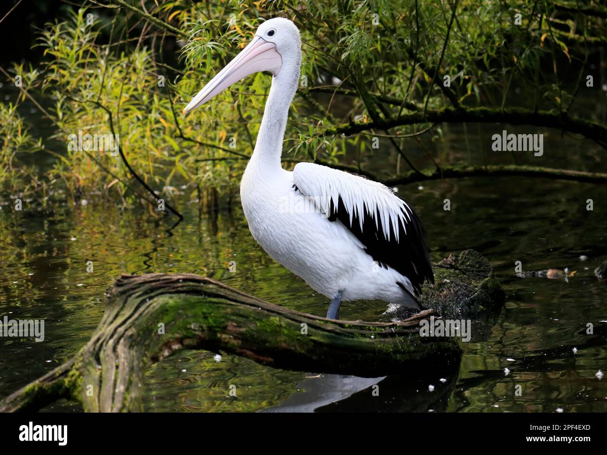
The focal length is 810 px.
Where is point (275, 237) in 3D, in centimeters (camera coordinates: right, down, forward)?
(-18, 7, 516)

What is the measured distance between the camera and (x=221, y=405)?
468cm

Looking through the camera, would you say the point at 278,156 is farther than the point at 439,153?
No

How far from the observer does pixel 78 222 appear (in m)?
9.89

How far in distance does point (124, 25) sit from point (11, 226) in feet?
10.7

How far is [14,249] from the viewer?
8676mm

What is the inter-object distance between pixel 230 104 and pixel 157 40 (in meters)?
14.9

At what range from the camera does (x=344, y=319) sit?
240 inches

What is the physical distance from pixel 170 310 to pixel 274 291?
2721 millimetres

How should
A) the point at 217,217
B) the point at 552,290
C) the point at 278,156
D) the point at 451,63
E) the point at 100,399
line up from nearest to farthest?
1. the point at 100,399
2. the point at 278,156
3. the point at 552,290
4. the point at 451,63
5. the point at 217,217

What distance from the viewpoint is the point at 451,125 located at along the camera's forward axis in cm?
1515

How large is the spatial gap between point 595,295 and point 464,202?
3.64m

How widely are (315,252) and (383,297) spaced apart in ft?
2.12

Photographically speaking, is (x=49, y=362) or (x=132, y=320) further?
(x=49, y=362)

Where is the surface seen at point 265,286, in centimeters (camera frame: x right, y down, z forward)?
(-33, 52, 702)

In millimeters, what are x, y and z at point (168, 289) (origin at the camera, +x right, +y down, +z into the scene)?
(-704, 322, 4220)

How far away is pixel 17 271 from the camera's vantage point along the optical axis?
782 centimetres

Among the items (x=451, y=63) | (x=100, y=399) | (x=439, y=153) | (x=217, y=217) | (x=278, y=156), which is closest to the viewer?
(x=100, y=399)

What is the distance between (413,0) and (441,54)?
0.56m

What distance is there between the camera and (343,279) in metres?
5.34

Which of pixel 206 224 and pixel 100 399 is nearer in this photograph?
pixel 100 399

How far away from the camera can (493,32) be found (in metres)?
7.17

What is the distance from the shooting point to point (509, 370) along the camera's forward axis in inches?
199
